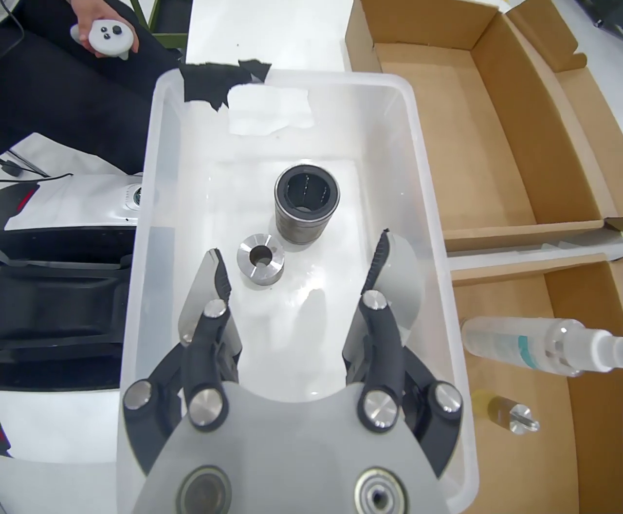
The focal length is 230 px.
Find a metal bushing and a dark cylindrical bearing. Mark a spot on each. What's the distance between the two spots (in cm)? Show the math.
Metal bushing: at (260, 257), depth ≈ 19.4 cm
Dark cylindrical bearing: at (305, 190), depth ≈ 20.6 cm
Difference in the image plane ≈ 7.0 cm
Depth difference = 20.6 − 19.4 = 1.2 cm
Distance = √(difference in the image plane² + depth difference²) = √(7.0² + 1.2²) = 7.1 cm
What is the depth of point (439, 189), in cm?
26.6
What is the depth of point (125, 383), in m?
0.12
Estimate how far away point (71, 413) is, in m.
0.37
